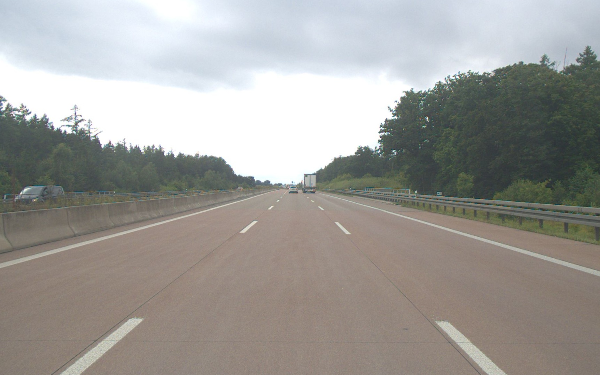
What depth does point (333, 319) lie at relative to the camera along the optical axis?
6579 mm

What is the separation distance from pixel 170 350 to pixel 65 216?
12187 mm

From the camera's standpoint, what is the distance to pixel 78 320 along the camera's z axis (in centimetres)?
643

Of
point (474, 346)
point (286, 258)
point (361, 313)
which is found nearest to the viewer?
point (474, 346)

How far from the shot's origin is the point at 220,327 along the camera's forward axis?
6165 mm

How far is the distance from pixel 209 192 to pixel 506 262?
124ft

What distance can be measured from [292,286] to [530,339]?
385 cm

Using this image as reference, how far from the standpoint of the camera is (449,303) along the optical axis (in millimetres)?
7493

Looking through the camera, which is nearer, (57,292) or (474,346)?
(474,346)

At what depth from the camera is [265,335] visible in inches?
228

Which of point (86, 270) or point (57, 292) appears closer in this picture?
point (57, 292)

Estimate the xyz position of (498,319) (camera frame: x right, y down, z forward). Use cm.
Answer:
(236, 149, 664)

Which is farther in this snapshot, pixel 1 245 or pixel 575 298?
pixel 1 245

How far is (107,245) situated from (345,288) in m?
7.94

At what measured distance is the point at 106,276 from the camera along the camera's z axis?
9.46m

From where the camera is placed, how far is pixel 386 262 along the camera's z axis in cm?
1143

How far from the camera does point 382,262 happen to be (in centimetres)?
1140

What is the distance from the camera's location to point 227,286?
866cm

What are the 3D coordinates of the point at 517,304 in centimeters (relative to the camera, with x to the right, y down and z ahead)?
(286, 146, 736)

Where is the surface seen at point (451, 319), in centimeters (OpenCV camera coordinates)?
(176, 146, 650)

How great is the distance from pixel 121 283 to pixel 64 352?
3665 millimetres

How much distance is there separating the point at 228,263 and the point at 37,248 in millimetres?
5345

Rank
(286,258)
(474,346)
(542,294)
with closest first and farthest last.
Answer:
(474,346), (542,294), (286,258)
